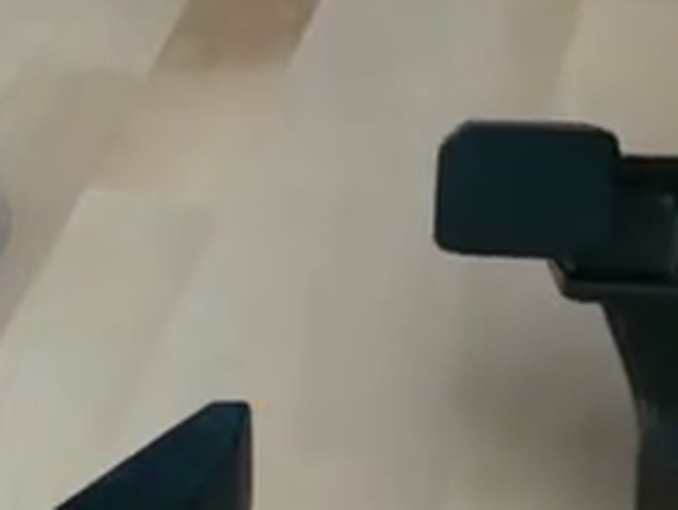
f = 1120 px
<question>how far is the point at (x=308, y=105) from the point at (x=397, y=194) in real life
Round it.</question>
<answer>About 5 cm.</answer>
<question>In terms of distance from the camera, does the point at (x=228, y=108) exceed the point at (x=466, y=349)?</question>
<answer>Yes.</answer>
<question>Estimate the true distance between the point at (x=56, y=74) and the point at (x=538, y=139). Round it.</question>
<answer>About 23 cm.</answer>
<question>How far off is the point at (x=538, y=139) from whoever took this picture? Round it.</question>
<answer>About 23 cm.</answer>
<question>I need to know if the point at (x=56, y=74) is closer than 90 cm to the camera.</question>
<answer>Yes.</answer>
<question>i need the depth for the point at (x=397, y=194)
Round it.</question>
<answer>About 36 cm.</answer>
